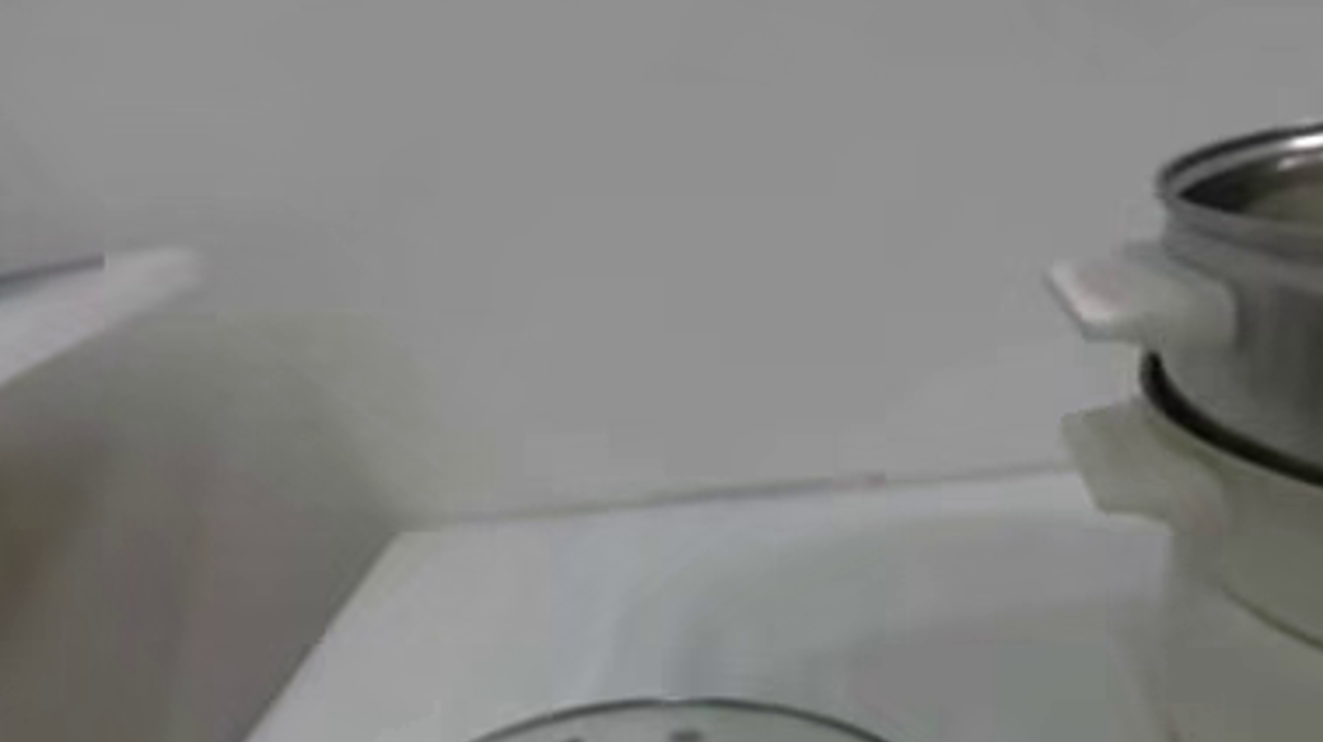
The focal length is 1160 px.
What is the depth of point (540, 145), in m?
0.689
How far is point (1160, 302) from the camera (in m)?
0.358
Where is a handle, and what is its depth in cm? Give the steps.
Location: (1139, 302)
Edge pixels: (1058, 297), (1233, 297)
Size in the image = 1233 − 1058 = 175 px
Real size ≈ 5.6 cm
Depth = focal length × real size / size in the image = 1160 × 5.6 / 175 = 37.1 cm
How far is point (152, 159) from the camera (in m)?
0.717
